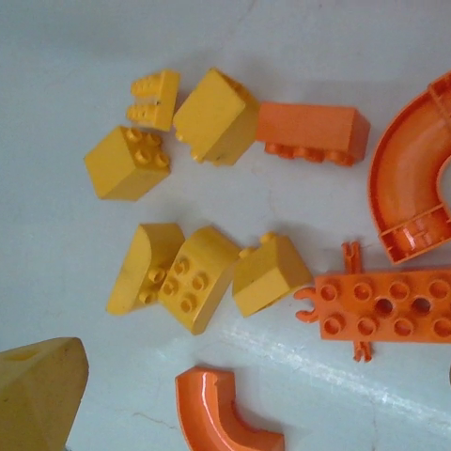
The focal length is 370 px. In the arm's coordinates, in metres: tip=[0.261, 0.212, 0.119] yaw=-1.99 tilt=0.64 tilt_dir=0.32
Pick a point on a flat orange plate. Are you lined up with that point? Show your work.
Flat orange plate: pixel (435, 304)
Going straight down, the gripper lands at: (353, 297)
Error right in the image ~ 0.034 m
Error up in the image ~ -0.001 m
Image right, in the arm's axes = (cos(yaw), sin(yaw)) = (cos(-1.99), sin(-1.99)) = (-0.407, -0.913)
Image up, in the arm's axes = (-sin(yaw), cos(yaw)) = (0.913, -0.407)
Move = error right * image right + error up * image up = 0.034 * (-0.407, -0.913) + (-0.001) * (0.913, -0.407) = (-0.015, -0.031) m
Goal = tip + move = (0.261, 0.212) + (-0.015, -0.031) = (0.246, 0.181) m
Distance to move = sqrt((-0.015)**2 + (-0.031)**2) = 0.034 m
Lined up (within 0.02 m)? 0.034 >= 0.02, so no
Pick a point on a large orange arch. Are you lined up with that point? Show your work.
Large orange arch: pixel (426, 164)
Going straight down, the gripper lands at: (353, 297)
Error right in the image ~ 0.030 m
Error up in the image ~ 0.060 m
Image right, in the arm's axes = (cos(yaw), sin(yaw)) = (cos(-1.99), sin(-1.99)) = (-0.407, -0.913)
Image up, in the arm's axes = (-sin(yaw), cos(yaw)) = (0.913, -0.407)
Move = error right * image right + error up * image up = 0.030 * (-0.407, -0.913) + 0.060 * (0.913, -0.407) = (0.043, -0.052) m
Goal = tip + move = (0.261, 0.212) + (0.043, -0.052) = (0.304, 0.160) m
Distance to move = sqrt(0.043**2 + (-0.052)**2) = 0.067 m
Lined up (within 0.02 m)? 0.067 >= 0.02, so no
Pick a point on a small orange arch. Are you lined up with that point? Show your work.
Small orange arch: pixel (219, 413)
Going straight down, the gripper lands at: (353, 297)
Error right in the image ~ -0.078 m
Error up in the image ~ -0.076 m
Image right, in the arm's axes = (cos(yaw), sin(yaw)) = (cos(-1.99), sin(-1.99)) = (-0.407, -0.913)
Image up, in the arm's axes = (-sin(yaw), cos(yaw)) = (0.913, -0.407)
Move = error right * image right + error up * image up = -0.078 * (-0.407, -0.913) + (-0.076) * (0.913, -0.407) = (-0.038, 0.102) m
Goal = tip + move = (0.261, 0.212) + (-0.038, 0.102) = (0.223, 0.314) m
Distance to move = sqrt((-0.038)**2 + 0.102**2) = 0.109 m
Lined up (within 0.02 m)? 0.109 >= 0.02, so no
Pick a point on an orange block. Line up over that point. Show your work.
Orange block: pixel (314, 132)
Going straight down, the gripper lands at: (353, 297)
Error right in the image ~ -0.015 m
Error up in the image ~ 0.075 m
Image right, in the arm's axes = (cos(yaw), sin(yaw)) = (cos(-1.99), sin(-1.99)) = (-0.407, -0.913)
Image up, in the arm's axes = (-sin(yaw), cos(yaw)) = (0.913, -0.407)
Move = error right * image right + error up * image up = -0.015 * (-0.407, -0.913) + 0.075 * (0.913, -0.407) = (0.075, -0.017) m
Goal = tip + move = (0.261, 0.212) + (0.075, -0.017) = (0.336, 0.195) m
Distance to move = sqrt(0.075**2 + (-0.017)**2) = 0.077 m
Lined up before the move (within 0.02 m)? 0.077 >= 0.02, so no
